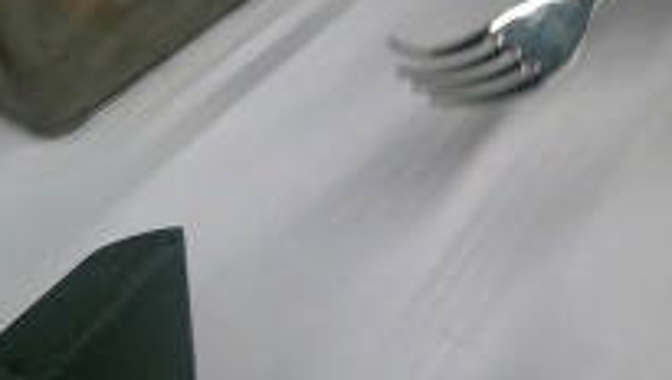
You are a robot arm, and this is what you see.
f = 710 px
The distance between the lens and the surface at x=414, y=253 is 19.0 centimeters.
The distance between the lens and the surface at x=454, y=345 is 17.1 centimeters.
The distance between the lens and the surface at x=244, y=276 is 18.5 centimeters.
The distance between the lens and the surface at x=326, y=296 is 18.1 centimeters.
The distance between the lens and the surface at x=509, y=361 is 16.8 centimeters.
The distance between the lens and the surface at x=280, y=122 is 22.5 centimeters.
